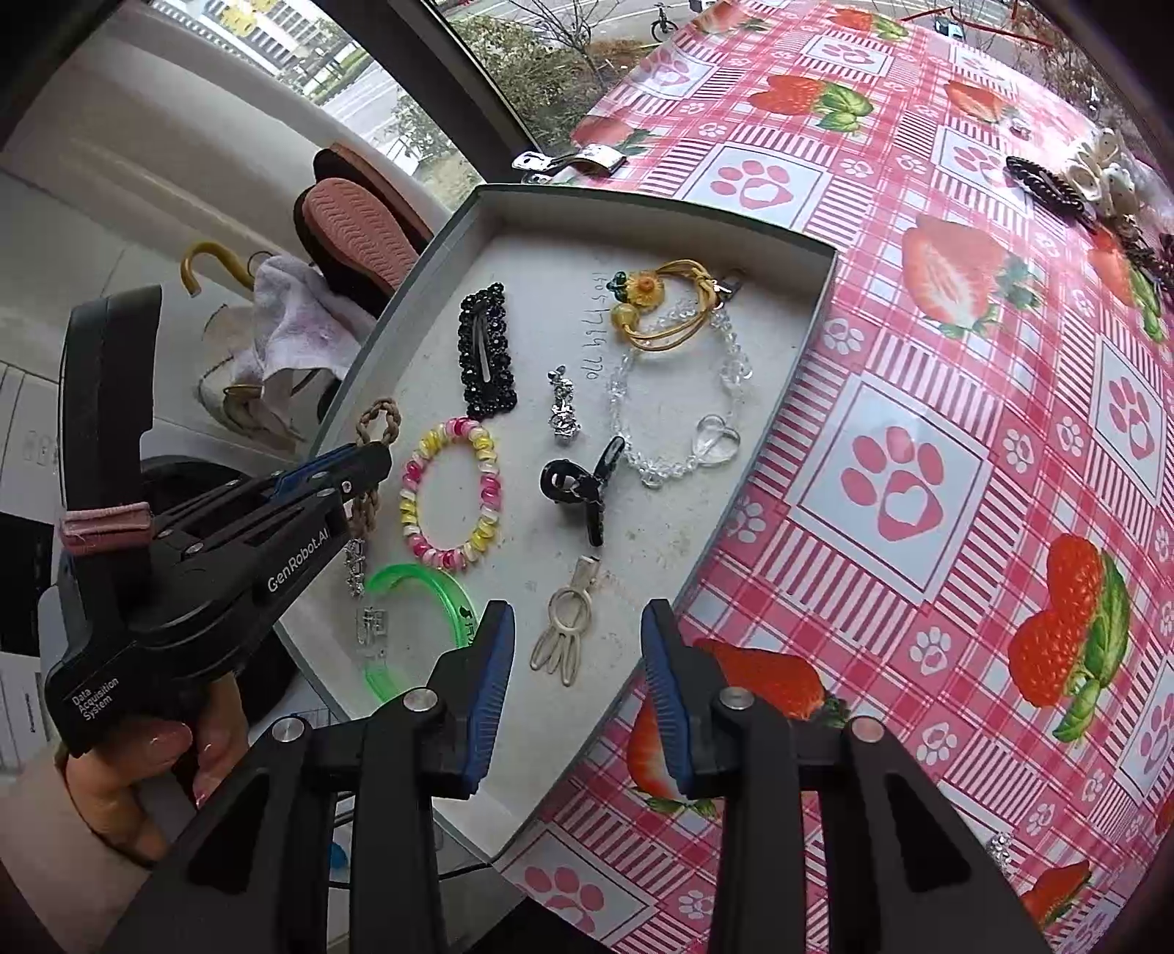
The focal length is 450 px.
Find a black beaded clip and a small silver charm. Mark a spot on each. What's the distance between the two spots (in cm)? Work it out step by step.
Black beaded clip: at (564, 481), depth ≈ 18.4 cm
Small silver charm: at (564, 425), depth ≈ 19.6 cm
Gap across the image ≈ 2.5 cm
Depth gap = 19.6 − 18.4 = 1.2 cm
Distance = √(gap across the image² + depth gap²) = √(2.5² + 1.2²) = 2.8 cm
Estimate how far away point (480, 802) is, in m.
0.181
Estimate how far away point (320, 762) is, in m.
0.065
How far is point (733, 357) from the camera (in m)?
0.174
